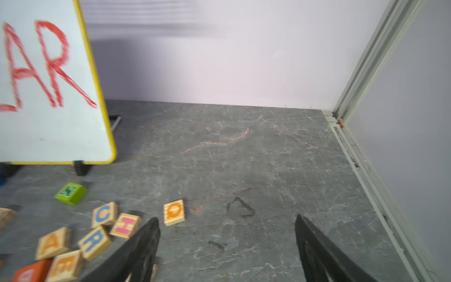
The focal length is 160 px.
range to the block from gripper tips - 30.6 cm
